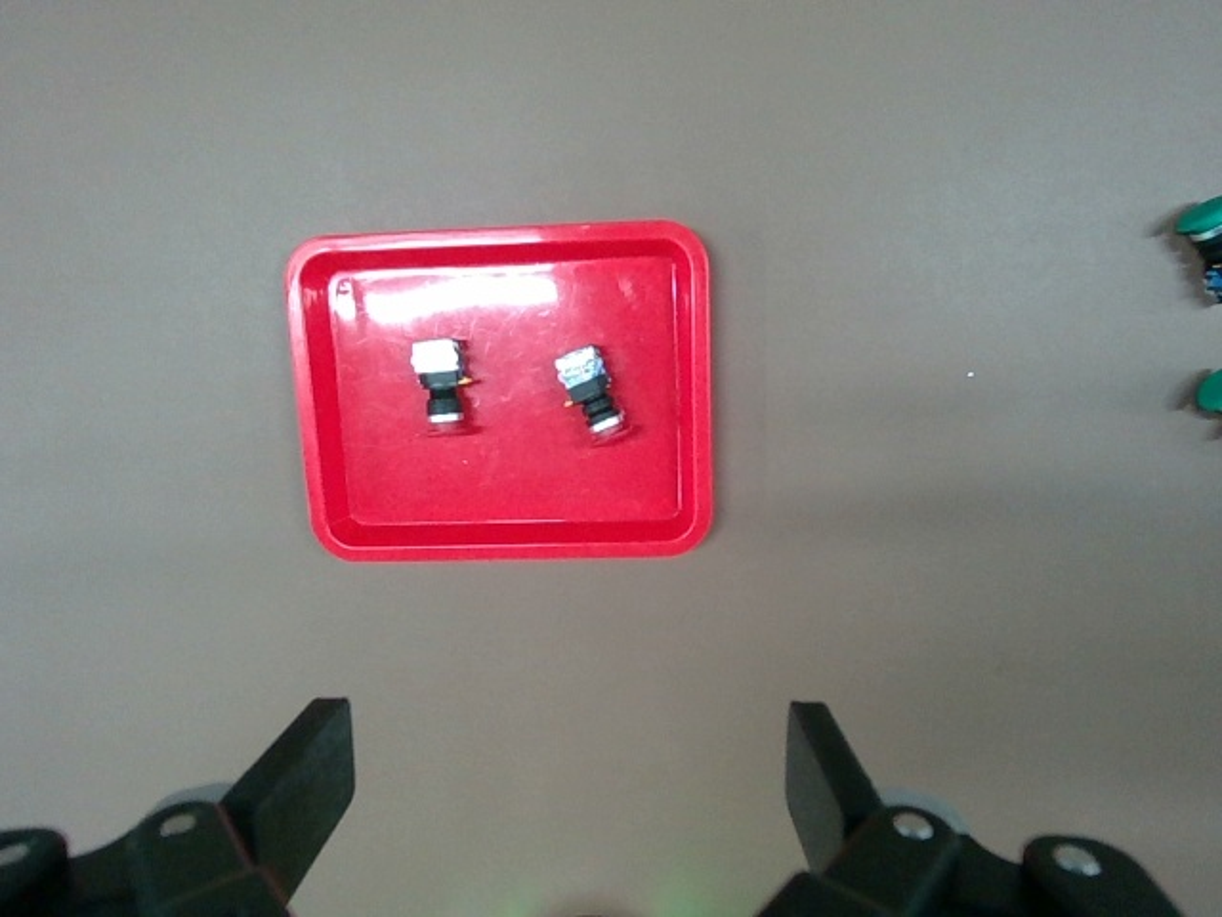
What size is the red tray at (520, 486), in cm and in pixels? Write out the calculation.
True size ≈ 33.3 cm
Edges: (299, 397), (709, 387)
Size in pixels = √((709 - 299)² + (397 - 387)²) = 410 px
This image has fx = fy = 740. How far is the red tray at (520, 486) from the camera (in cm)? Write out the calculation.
Depth = focal length · true size / size in pixels = 740 · 33.3 / 410 = 60.1 cm
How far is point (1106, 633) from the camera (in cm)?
63.6
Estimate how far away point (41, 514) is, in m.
0.658
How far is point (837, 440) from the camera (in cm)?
61.5
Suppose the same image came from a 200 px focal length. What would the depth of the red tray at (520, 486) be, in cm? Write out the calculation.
Depth = focal length · true size / size in pixels = 200 · 33.3 / 410 = 16.2 cm
